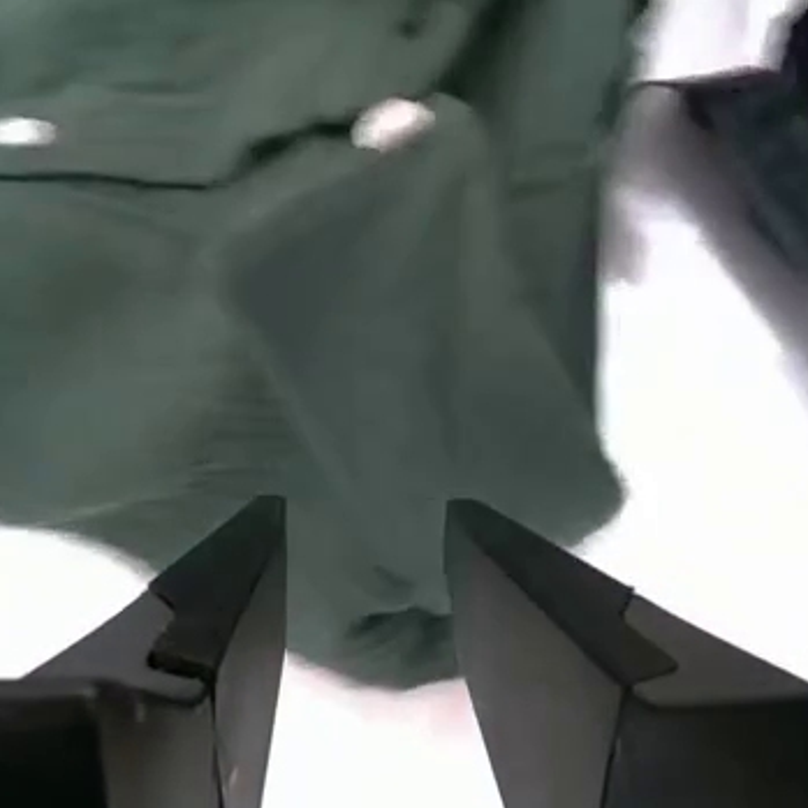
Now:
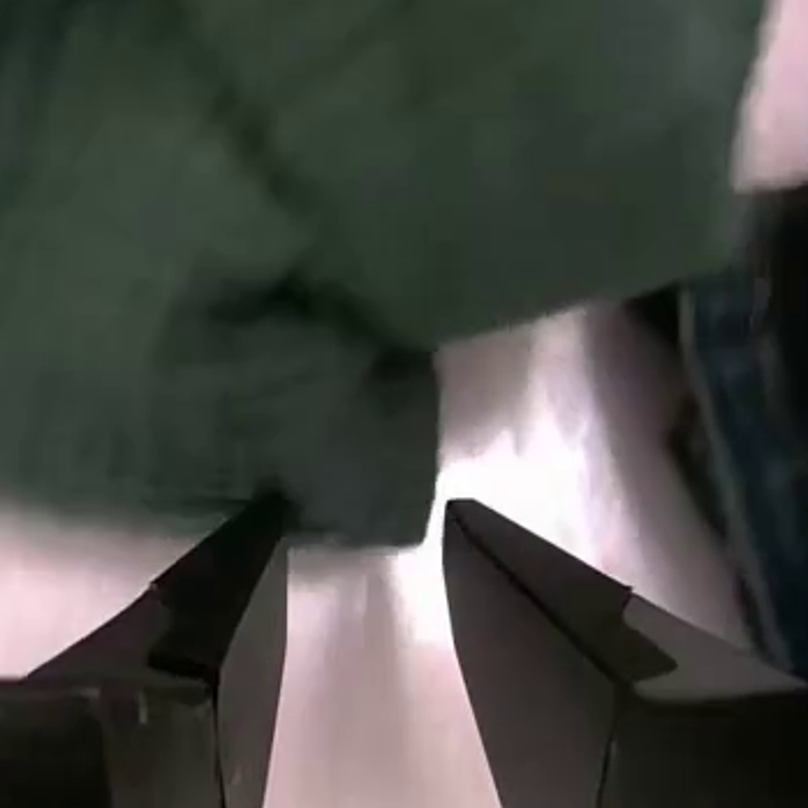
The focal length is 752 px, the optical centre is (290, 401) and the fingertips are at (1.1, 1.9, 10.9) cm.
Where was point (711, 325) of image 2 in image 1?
[748, 117]
